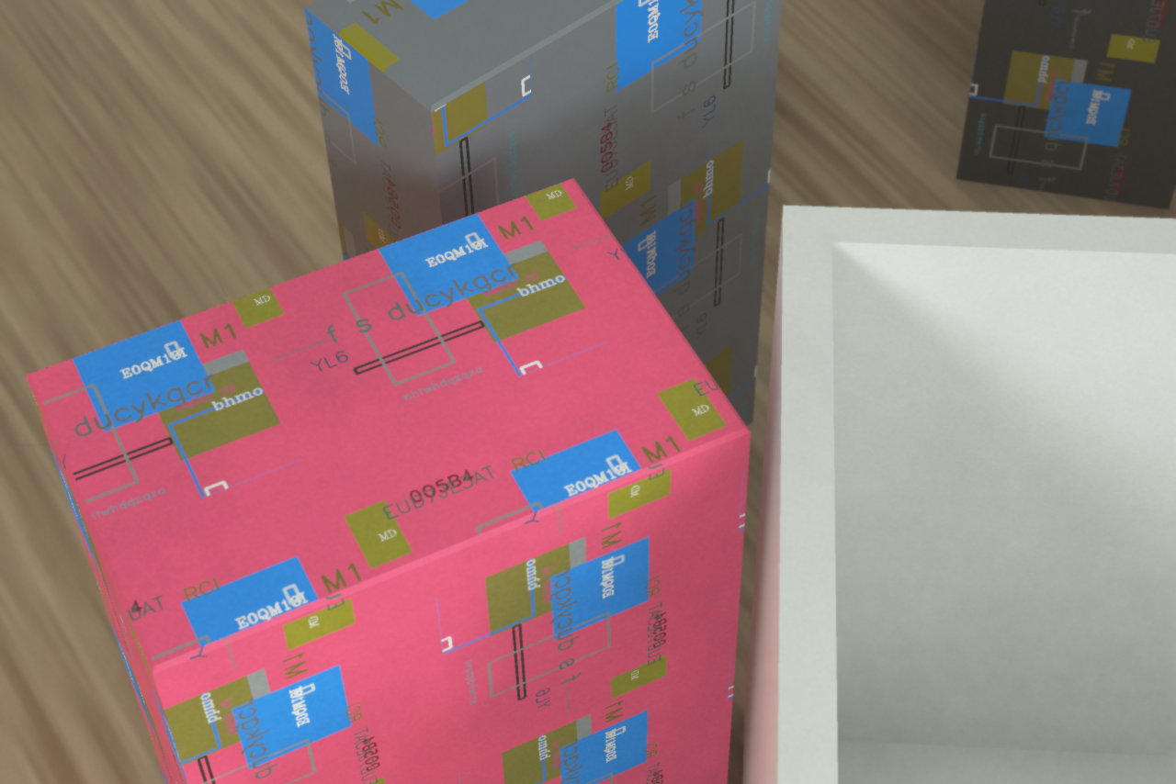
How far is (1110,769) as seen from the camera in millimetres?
488

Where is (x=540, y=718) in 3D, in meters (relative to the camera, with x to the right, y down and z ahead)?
(-0.009, 0.059, 0.386)

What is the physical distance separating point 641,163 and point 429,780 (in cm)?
14.1

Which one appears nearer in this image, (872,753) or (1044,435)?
(1044,435)

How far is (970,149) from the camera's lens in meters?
0.603

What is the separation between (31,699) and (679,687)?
0.607 feet

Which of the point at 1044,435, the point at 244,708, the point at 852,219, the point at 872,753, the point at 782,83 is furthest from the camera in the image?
the point at 782,83

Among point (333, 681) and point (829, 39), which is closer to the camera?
point (333, 681)

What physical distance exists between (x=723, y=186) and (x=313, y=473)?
163 millimetres

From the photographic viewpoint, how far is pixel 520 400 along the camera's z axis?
1.163 feet

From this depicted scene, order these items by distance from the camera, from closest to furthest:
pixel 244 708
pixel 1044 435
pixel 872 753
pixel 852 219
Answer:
pixel 244 708, pixel 852 219, pixel 1044 435, pixel 872 753

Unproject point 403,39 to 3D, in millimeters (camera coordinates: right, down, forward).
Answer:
(-35, -67, 404)

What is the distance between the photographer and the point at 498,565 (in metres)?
0.344

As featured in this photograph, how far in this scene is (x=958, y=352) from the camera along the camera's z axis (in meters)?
0.386

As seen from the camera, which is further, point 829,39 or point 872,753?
point 829,39

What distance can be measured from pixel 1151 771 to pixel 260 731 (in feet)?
0.763

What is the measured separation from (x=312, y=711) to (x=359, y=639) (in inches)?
0.70

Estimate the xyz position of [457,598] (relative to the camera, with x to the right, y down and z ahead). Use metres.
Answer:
(-0.021, 0.033, 0.346)

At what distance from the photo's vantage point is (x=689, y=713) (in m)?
0.411

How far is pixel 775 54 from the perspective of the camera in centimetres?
45.9

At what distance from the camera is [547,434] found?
13.77 inches

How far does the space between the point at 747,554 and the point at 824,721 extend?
0.741 ft

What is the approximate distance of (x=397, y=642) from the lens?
34.7 centimetres
